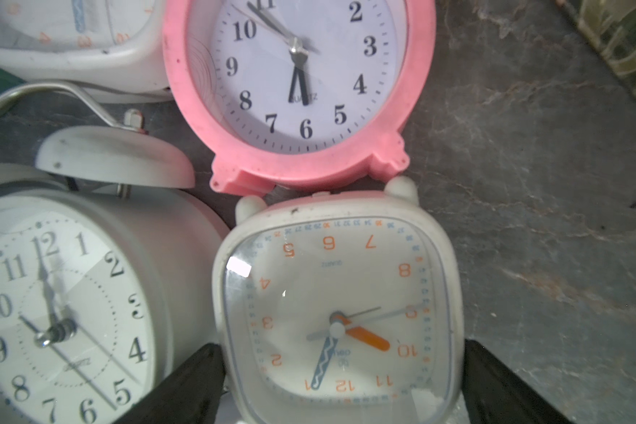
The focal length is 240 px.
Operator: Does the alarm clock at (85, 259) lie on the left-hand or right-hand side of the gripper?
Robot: left
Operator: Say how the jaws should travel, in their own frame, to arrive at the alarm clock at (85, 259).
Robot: 0.100 metres left / 0.032 metres up / 0.014 metres forward
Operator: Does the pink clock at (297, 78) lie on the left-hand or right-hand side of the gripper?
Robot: left
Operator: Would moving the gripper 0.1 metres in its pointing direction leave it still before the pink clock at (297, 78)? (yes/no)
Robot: no
